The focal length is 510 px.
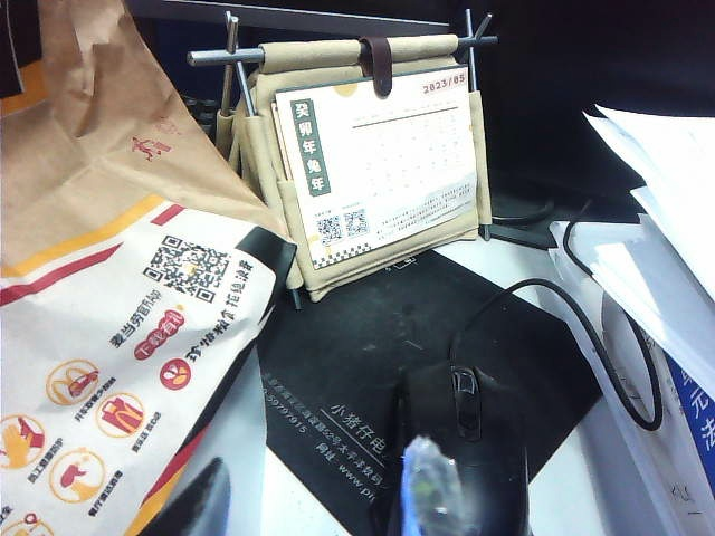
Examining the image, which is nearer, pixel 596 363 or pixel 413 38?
pixel 596 363

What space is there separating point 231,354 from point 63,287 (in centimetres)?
7.3

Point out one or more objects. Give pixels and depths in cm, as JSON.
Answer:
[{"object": "mouse", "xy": [469, 437], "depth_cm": 22.0}, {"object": "desk calendar", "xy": [375, 168], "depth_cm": 35.4}]

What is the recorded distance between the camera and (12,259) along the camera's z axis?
178 mm

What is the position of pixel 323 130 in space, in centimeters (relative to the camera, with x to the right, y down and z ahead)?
(-2.6, -8.8, 32.7)

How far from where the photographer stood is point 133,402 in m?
0.19

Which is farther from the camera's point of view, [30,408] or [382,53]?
[382,53]

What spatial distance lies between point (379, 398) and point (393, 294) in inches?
3.73

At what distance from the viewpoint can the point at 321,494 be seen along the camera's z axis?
23.3 centimetres

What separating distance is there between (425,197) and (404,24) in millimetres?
165

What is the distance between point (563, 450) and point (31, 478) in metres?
0.24

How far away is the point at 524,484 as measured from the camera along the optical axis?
212 millimetres

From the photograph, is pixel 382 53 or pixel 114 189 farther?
pixel 382 53

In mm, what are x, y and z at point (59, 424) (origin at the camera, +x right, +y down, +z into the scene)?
(-104, 54, 174)

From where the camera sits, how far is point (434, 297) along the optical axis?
1.179 feet

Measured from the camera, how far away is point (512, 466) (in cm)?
21.4

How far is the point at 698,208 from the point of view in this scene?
252 millimetres

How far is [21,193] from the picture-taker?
0.21m
